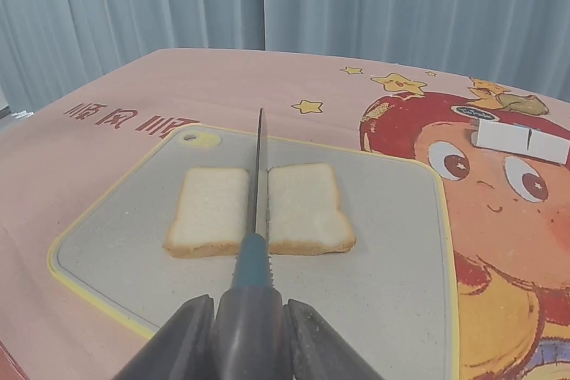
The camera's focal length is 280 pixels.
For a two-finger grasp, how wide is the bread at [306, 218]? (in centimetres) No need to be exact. 5 centimetres wide.
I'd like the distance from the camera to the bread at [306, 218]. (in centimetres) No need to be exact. The depth is 17 centimetres.
